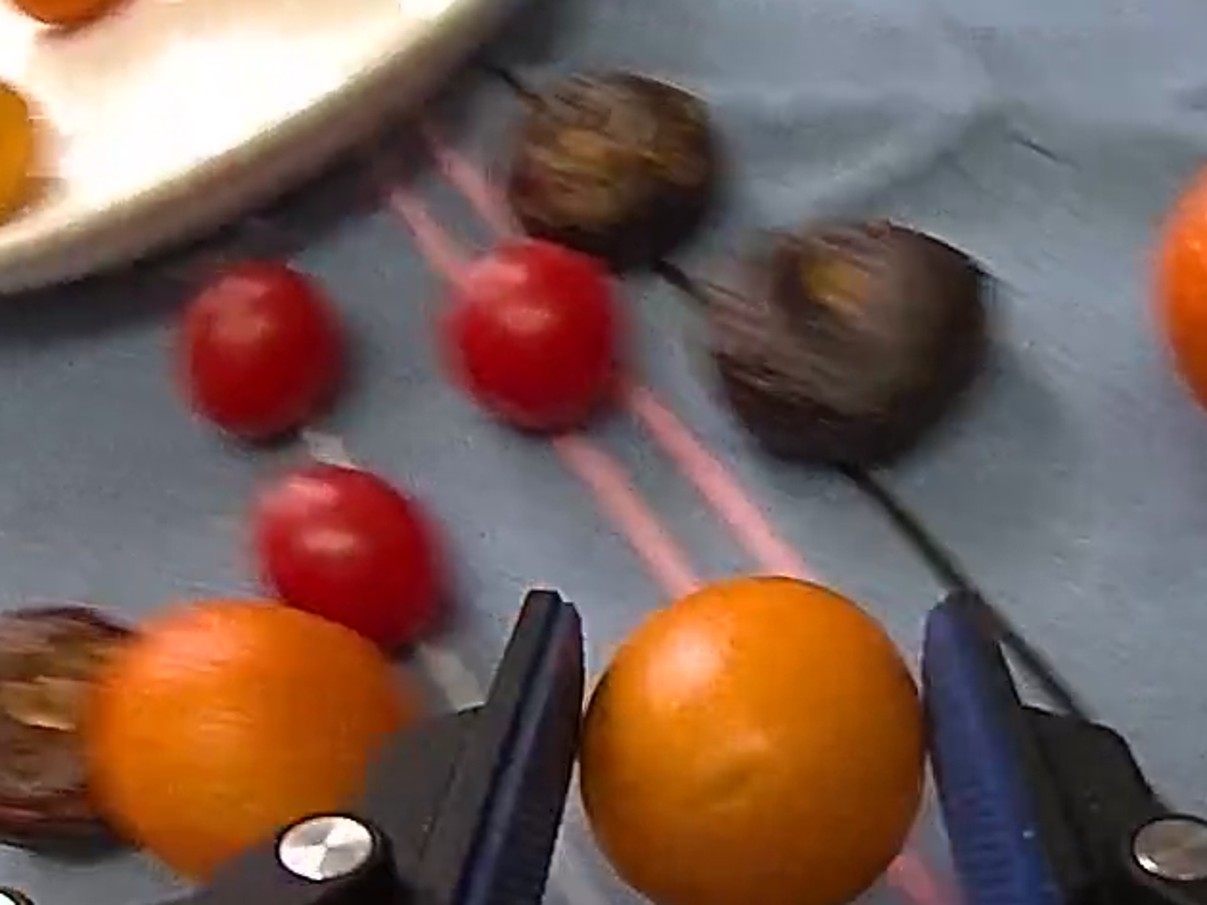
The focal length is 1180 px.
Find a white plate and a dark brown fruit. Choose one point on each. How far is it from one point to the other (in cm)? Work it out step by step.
White plate: pixel (215, 92), depth ≈ 26.3 cm
Dark brown fruit: pixel (843, 334), depth ≈ 18.1 cm
Offset across the image ≈ 15.6 cm
Depth offset = 26.3 - 18.1 = 8.2 cm
Total distance = √(offset across the image² + depth offset²) = √(15.6² + 8.2²) = 17.6 cm
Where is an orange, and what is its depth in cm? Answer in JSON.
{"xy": [759, 723], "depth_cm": 10.5}
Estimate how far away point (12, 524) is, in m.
0.194
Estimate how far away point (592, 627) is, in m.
0.175
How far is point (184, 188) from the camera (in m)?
0.200
